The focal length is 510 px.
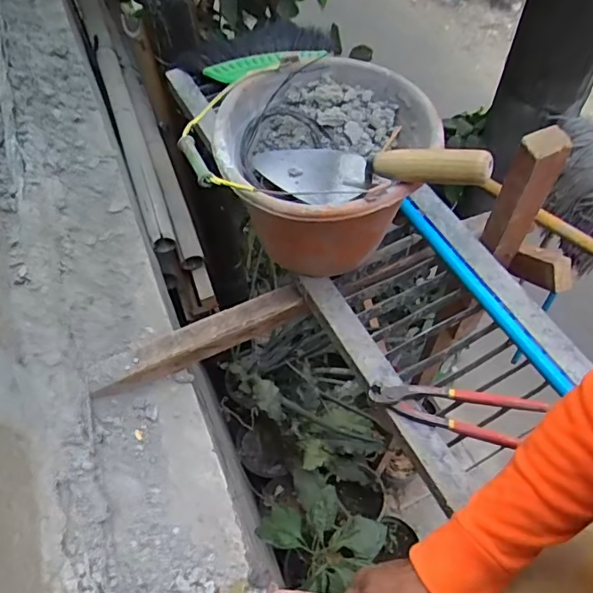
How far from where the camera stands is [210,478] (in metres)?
0.695

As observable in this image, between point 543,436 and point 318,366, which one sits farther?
point 318,366

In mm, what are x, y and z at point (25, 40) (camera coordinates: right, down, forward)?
(-582, -550, 1108)

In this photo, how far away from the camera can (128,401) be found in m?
0.739

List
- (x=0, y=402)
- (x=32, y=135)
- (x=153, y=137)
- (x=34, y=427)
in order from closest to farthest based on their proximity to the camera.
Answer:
(x=0, y=402), (x=34, y=427), (x=32, y=135), (x=153, y=137)

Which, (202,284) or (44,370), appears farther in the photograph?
(202,284)

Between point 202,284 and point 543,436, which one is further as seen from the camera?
point 202,284

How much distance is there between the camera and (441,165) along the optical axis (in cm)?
52.8

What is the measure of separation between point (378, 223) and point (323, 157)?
12.1 cm

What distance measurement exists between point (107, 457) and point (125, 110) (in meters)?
0.905

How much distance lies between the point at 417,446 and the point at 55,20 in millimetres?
1254

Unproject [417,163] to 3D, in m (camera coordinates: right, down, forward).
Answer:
(0.128, -0.141, 0.543)

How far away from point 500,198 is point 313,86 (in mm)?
309

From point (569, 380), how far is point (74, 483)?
0.626 meters

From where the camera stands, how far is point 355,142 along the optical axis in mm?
691

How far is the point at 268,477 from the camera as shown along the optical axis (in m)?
2.020

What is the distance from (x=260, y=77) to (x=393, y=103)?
0.183 m

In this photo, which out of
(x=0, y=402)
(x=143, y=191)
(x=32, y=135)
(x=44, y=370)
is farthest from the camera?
(x=143, y=191)

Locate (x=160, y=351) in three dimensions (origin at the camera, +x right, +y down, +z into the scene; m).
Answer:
(-0.194, 0.078, 0.733)

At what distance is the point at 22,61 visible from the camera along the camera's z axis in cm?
106.8

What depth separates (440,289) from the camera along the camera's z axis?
29.66 inches

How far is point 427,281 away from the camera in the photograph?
744 millimetres

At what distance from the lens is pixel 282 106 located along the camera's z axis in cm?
69.1
